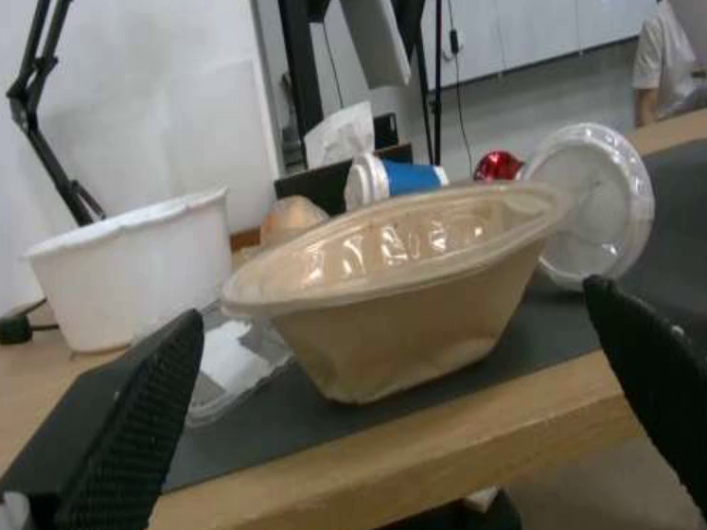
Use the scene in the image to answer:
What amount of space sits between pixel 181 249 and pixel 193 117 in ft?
1.146

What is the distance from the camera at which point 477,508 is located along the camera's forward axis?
3.791ft

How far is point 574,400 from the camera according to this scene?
21.8cm

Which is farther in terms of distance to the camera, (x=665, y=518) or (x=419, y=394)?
(x=665, y=518)

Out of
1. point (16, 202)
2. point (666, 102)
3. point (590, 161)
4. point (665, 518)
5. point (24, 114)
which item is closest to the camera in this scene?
point (590, 161)

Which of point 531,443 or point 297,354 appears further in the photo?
point 297,354

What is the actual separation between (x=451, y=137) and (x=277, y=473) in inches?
117.12

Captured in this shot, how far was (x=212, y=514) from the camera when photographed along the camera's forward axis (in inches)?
8.25

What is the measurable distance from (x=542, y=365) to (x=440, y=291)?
0.075 metres

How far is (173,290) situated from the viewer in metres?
0.464

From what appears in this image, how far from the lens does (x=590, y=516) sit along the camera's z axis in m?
1.166

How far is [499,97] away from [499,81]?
7.7cm

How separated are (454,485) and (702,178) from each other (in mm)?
437

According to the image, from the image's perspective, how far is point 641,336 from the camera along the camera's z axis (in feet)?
0.309

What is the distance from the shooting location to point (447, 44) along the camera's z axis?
2569 mm

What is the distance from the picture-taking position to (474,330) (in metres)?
0.248

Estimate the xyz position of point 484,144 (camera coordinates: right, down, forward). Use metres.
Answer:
(0.870, -0.595, 3.066)

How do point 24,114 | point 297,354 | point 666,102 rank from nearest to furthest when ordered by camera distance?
point 297,354 → point 24,114 → point 666,102

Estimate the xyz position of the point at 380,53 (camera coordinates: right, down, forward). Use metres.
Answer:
(0.085, -0.478, 1.400)

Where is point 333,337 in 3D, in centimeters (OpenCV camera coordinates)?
(-0.9, 2.7, 22.5)

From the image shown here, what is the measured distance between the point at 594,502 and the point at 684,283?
1.107 meters

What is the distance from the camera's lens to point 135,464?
0.283 feet

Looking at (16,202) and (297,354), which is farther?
(16,202)
